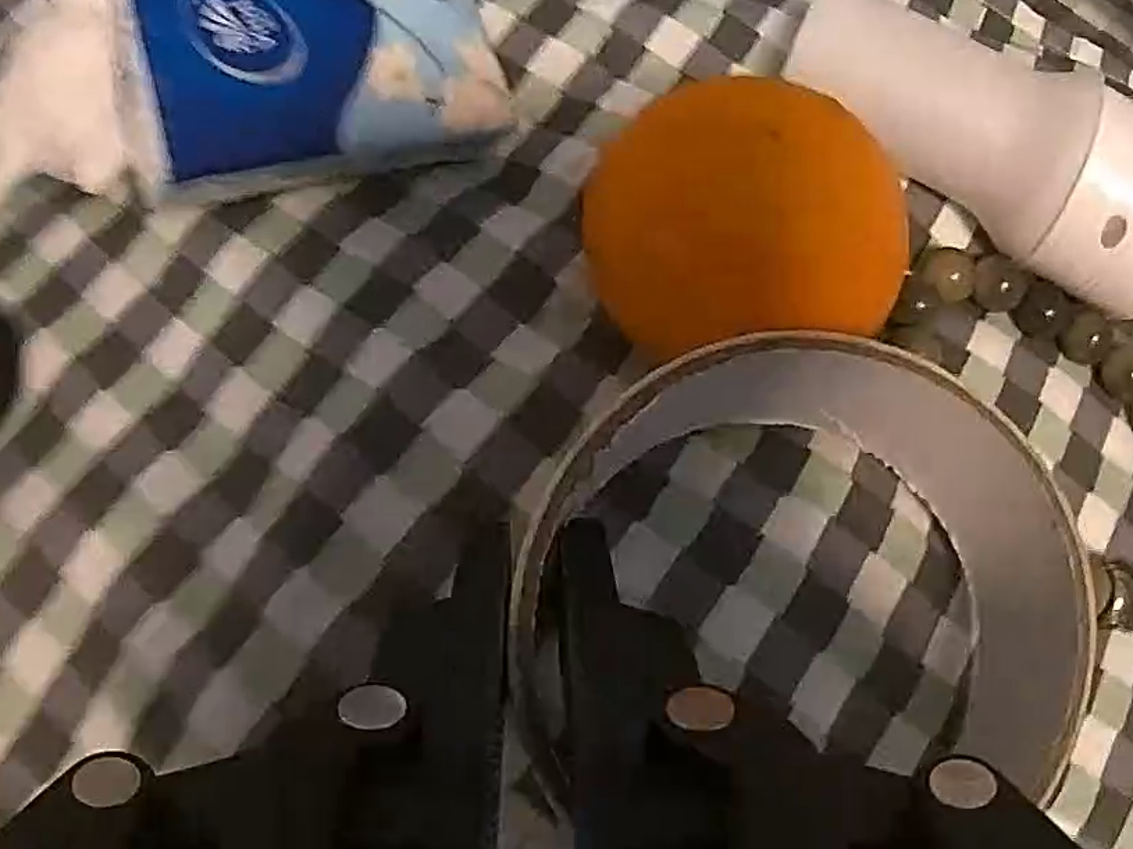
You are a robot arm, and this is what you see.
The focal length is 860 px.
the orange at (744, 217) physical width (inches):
2.2
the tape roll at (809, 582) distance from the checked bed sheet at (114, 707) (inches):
4.5
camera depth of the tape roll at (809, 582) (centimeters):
13.2
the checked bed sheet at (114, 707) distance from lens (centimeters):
11.6
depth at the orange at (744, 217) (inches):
5.1
